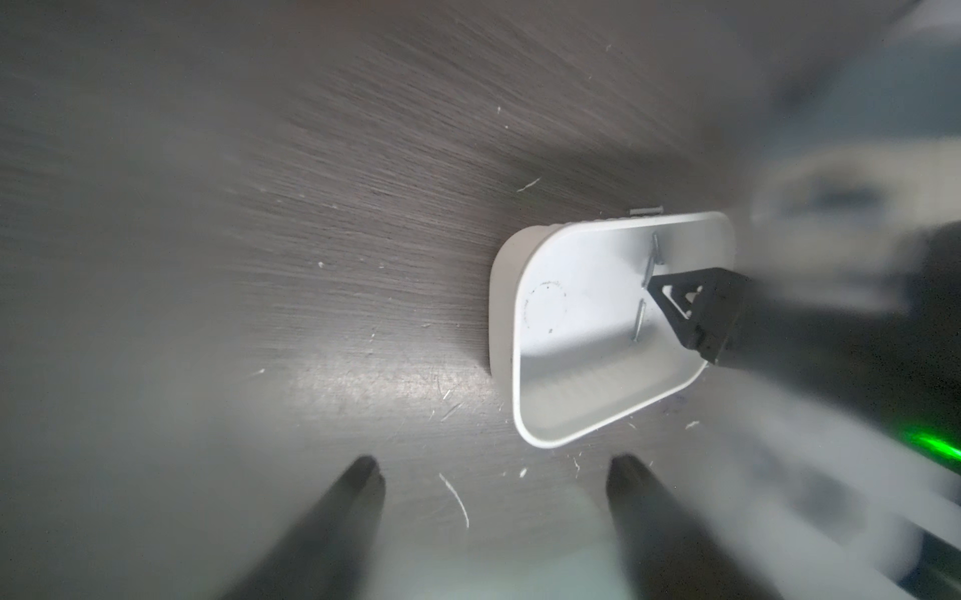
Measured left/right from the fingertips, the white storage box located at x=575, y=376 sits 8.7 centimetres right.
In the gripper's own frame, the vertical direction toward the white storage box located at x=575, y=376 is down.
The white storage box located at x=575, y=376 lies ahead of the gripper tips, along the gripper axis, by 19.0 centimetres.
